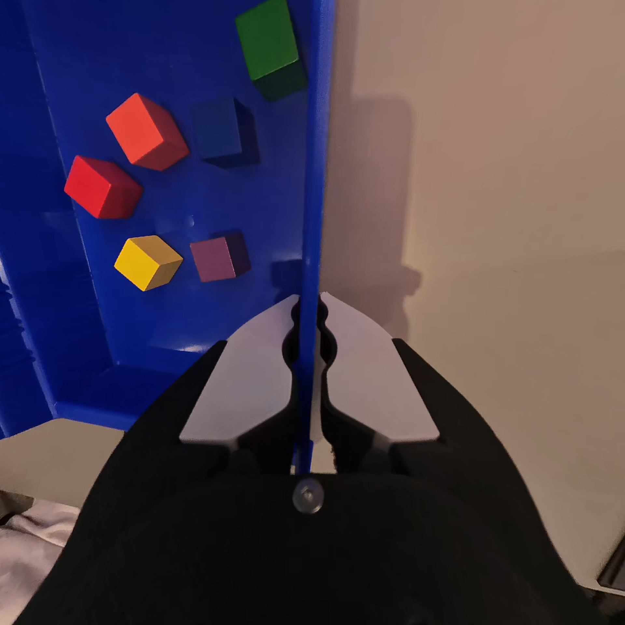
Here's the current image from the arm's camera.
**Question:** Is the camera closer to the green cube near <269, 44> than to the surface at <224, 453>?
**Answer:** No

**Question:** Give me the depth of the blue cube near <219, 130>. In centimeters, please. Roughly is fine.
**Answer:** I'd say 13 cm.

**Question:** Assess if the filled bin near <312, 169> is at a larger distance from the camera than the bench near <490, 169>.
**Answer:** No

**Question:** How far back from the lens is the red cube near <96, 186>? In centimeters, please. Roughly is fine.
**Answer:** Roughly 16 cm from the viewpoint.

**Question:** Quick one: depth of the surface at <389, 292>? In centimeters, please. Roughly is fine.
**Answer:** I'd estimate 18 cm.

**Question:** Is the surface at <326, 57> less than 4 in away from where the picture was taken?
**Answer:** Yes

